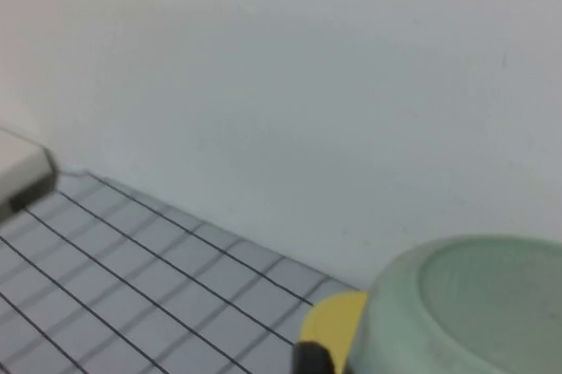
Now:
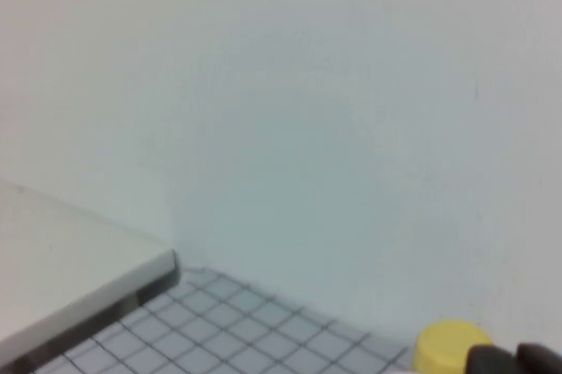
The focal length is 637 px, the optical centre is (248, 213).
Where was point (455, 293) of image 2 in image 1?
[383, 221]
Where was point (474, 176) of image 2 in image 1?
[404, 62]
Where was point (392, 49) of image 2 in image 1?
out of view
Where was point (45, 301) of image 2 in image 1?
out of view
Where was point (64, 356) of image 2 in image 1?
out of view
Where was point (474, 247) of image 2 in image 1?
[407, 163]
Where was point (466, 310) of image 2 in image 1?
[397, 242]
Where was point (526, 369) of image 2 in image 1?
on the gripper
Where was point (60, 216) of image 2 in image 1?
out of view
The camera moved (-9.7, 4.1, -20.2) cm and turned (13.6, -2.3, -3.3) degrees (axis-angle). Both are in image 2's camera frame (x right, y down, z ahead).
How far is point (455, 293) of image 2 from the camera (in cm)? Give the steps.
Same point in image 1: (383, 221)
Lens distortion: small
With the camera's turn undone = (383, 221) rotated by (-13.6, 2.3, 3.3) degrees = (410, 385)
Disparity in y = 385 - 293 = 92 px
Pixels from centre = 385 - 213 = 172 px
Depth = (focal length * move down - pixels from centre * move ahead) / disparity = (637 * 4.1 - 172 * (-20.2)) / 92 = (2611.7 - (-3474.4)) / 92 = 6086.1 / 92 = 66.2 cm
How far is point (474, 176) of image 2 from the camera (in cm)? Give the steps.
Same point in image 1: (404, 62)
Lens distortion: small
With the camera's turn undone = (404, 62) rotated by (-13.6, 2.3, 3.3) degrees = (431, 225)
Disparity in y = 225 - 176 = 49 px
Pixels from centre = 225 - 213 = 12 px
Depth = (focal length * move down - pixels from centre * move ahead) / disparity = (637 * 4.1 - 12 * (-20.2)) / 49 = (2611.7 - (-242.4)) / 49 = 2854.1 / 49 = 58.2 cm
